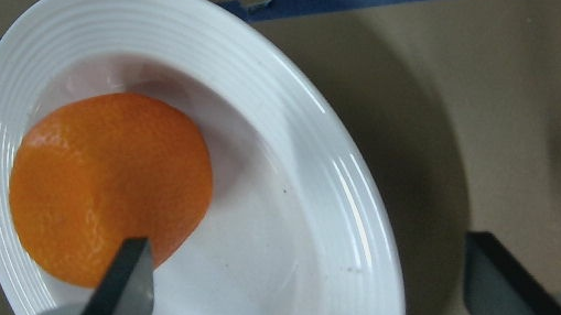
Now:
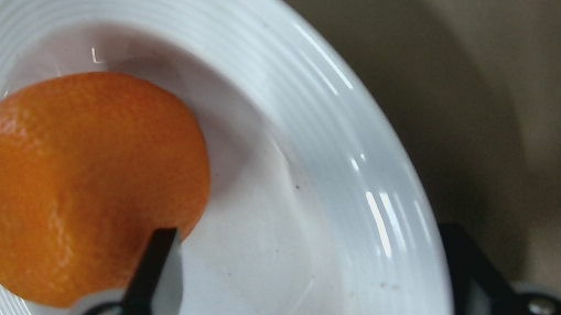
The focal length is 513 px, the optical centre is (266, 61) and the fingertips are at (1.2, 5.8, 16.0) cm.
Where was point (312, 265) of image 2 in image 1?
[295, 256]
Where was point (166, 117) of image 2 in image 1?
[178, 132]
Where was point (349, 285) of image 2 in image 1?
[324, 271]
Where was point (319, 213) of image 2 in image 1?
[301, 213]
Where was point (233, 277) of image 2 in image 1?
[229, 267]
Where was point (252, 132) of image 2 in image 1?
[248, 146]
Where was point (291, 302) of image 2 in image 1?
[278, 287]
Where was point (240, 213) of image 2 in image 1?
[237, 212]
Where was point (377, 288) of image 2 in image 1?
[345, 271]
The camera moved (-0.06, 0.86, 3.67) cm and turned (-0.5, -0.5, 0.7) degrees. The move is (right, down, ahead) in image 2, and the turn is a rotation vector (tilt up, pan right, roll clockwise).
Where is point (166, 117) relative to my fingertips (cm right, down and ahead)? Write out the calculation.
In image 1: (178, 132)
Lens distortion: small, but the point shifts too little to triangulate reliably
Estimated depth ≈ 16.6 cm
Right of the camera = (x - centre x) × depth / focal length = (166 - 266) × 16.6 / 513 = -3.2 cm
Down from the camera = (y - centre y) × depth / focal length = (117 - 61) × 16.6 / 513 = 1.8 cm
From the fingertips = (right, down, depth) - fingertips = (-3.2, 1.8, 16.6) - (1.2, 5.8, 16.0) = (-4.4, -4.0, 0.6) cm
If I closed now, would that point be between the fingertips? no
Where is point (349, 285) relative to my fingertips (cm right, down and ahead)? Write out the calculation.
In image 1: (324, 271)
Lens distortion: small
With the camera's turn undone = (324, 271) rotated by (0.5, 0.5, -0.7) degrees = (331, 265)
Shift in y = 265 - 285 = -20 px
Pixels from centre = 265 - 61 = 204 px
Depth = (focal length × move down - pixels from centre × move ahead) / shift = (513 × 0.86 - 204 × 3.67) / (-20) = (441.18 - 748.68) / (-20) = -307.5 / (-20) = 15.4 cm
Right of the camera = (x - centre x) × depth / focal length = (349 - 266) × 15.4 / 513 = 2.5 cm
Down from the camera = (y - centre y) × depth / focal length = (285 - 61) × 15.4 / 513 = 6.7 cm
From the fingertips = (right, down, depth) - fingertips = (2.5, 6.7, 15.4) - (1.2, 5.8, 16.0) = (1.3, 0.9, -0.6) cm
If I closed now, would that point be between the fingertips? yes
